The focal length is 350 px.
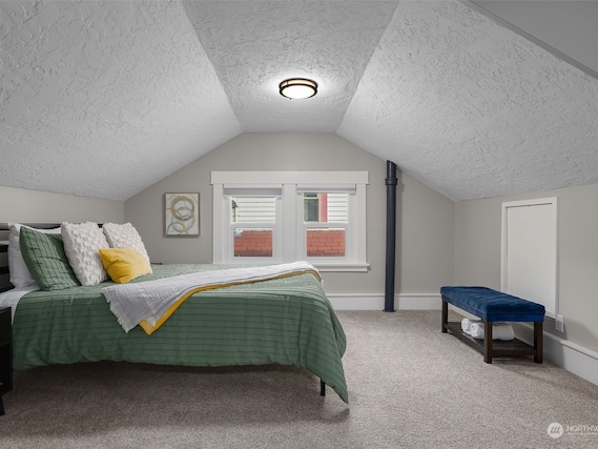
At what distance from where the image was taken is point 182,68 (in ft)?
7.79

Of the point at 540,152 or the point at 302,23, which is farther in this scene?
the point at 540,152

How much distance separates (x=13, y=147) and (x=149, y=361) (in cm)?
163

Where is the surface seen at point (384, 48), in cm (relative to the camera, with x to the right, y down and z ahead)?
(56, -115, 229)

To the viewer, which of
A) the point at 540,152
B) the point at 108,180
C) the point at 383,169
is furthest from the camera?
the point at 383,169

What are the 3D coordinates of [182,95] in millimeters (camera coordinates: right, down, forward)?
(-920, -1017, 2691)

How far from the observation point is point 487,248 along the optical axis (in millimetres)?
3749

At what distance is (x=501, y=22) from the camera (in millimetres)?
1666

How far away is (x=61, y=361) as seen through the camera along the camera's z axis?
203 cm

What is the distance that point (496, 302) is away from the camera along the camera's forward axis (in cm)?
274

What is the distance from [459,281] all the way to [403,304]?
731mm

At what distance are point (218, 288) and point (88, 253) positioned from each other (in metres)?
1.08

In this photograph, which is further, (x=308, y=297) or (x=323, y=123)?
(x=323, y=123)

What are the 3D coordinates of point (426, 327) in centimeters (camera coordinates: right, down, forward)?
(131, 107, 362)

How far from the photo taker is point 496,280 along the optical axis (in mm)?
3595

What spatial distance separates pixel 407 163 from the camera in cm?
399

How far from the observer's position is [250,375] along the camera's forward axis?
244 cm

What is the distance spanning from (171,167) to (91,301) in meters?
2.30

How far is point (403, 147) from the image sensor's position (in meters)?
3.64

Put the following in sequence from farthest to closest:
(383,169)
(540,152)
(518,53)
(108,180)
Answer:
(383,169) → (108,180) → (540,152) → (518,53)

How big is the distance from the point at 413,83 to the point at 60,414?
3.07 metres

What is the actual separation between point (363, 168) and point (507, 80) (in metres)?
2.37

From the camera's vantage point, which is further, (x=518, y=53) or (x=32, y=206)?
(x=32, y=206)
